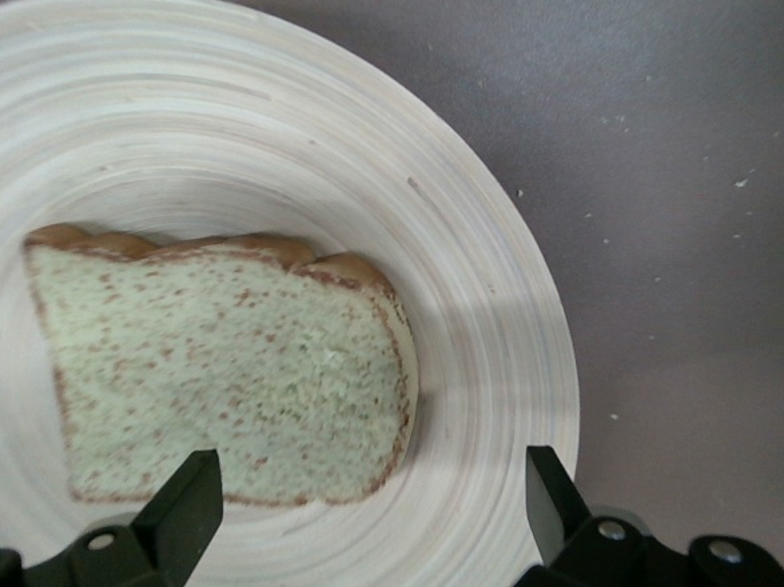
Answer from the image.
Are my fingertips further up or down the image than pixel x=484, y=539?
The fingertips are further up in the image.
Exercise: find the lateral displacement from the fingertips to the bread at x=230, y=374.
About 5.6 centimetres to the left.
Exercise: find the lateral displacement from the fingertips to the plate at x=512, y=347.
About 4.7 centimetres to the right.
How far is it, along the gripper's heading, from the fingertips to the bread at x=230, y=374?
About 3.4 centimetres along the axis.
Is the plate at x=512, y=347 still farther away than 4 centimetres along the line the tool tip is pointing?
No.
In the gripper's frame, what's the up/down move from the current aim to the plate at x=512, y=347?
3.0 centimetres up in the wrist view.
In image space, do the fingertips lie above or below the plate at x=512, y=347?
The fingertips appear below the plate at x=512, y=347 in the image.
